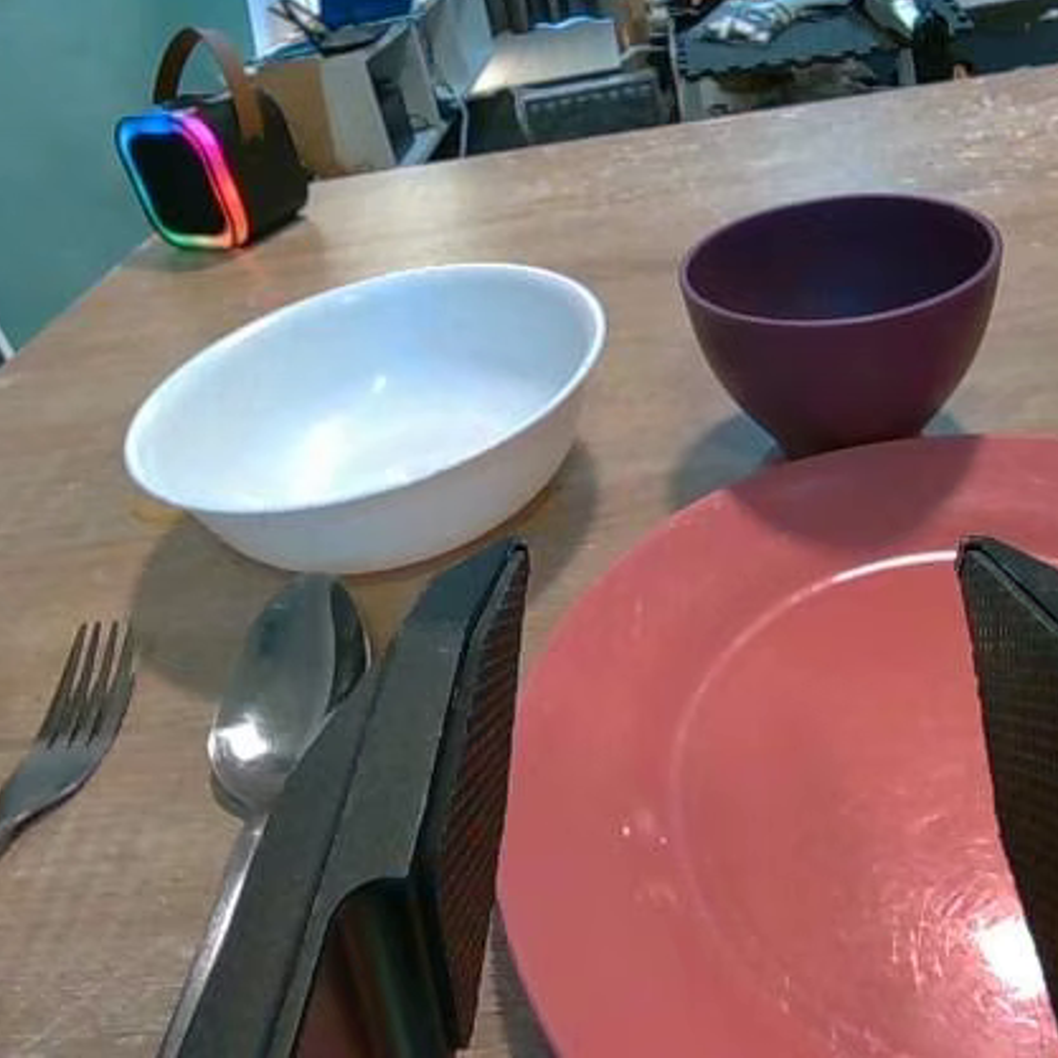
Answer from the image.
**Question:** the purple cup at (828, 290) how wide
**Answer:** about 84 mm

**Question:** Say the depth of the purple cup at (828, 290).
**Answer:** about 359 mm

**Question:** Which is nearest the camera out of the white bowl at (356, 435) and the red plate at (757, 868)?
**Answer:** the red plate

